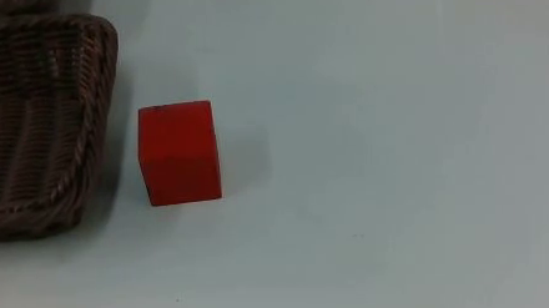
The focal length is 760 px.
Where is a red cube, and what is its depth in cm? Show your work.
Pixel: (177, 145)
Endpoints: (172, 105), (184, 202)
Size in the image = √((184 − 172)² + (202 − 105)²) = 98 px
Real size ≈ 6.5 cm
Depth = focal length × real size ÷ size in the image = 760 × 6.5 ÷ 98 = 50.4 cm
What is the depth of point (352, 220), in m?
0.501
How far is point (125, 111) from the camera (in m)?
0.583
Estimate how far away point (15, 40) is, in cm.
55.5
